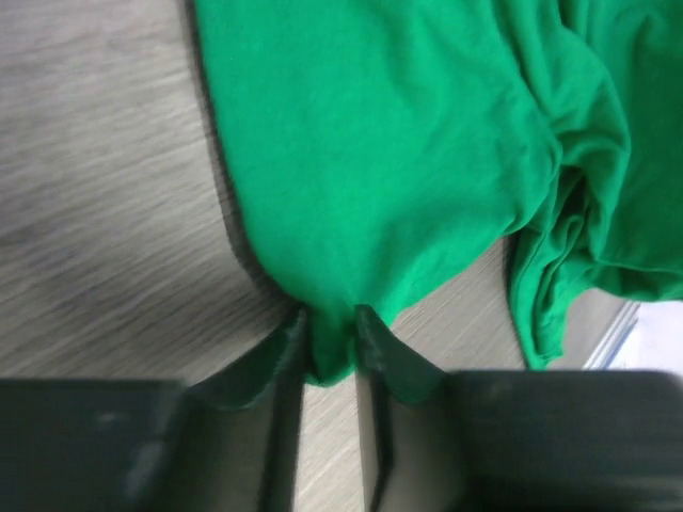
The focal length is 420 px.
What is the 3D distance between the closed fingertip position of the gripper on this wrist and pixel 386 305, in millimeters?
23

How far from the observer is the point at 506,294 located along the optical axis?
0.27 m

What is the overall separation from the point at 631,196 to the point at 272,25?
0.26m

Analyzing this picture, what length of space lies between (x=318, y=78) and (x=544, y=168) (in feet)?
0.46

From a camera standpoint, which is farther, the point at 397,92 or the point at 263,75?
the point at 397,92

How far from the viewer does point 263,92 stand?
0.12 metres

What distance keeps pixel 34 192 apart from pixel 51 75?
0.03 m

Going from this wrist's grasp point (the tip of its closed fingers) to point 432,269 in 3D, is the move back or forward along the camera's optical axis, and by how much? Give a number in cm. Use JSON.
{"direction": "forward", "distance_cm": 3.1}

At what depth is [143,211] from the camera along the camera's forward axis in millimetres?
106

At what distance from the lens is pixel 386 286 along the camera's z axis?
0.529 feet

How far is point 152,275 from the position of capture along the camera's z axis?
0.11 meters

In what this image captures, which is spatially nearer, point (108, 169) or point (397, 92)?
point (108, 169)

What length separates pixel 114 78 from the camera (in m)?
0.09

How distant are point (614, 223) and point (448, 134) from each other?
166mm

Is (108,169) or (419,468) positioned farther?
(108,169)

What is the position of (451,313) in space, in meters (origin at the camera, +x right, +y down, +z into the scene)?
(0.060, 0.030, 0.230)

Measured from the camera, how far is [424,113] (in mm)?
168

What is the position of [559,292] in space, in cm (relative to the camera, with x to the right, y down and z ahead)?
(16.0, 2.5, 30.7)

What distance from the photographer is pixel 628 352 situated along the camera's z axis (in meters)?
0.60

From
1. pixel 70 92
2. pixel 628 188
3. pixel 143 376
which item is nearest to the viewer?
pixel 70 92

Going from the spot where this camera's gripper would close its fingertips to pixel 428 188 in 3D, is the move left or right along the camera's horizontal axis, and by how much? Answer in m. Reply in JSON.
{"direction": "right", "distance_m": 0.040}

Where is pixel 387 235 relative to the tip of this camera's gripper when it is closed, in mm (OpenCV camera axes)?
(21, -27, 18)

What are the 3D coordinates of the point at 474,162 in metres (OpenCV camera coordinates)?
(0.061, -0.044, 0.194)

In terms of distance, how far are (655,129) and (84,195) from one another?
303mm

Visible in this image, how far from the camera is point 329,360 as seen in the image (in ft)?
0.48

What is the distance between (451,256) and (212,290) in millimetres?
106

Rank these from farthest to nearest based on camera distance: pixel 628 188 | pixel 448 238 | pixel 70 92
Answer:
1. pixel 628 188
2. pixel 448 238
3. pixel 70 92
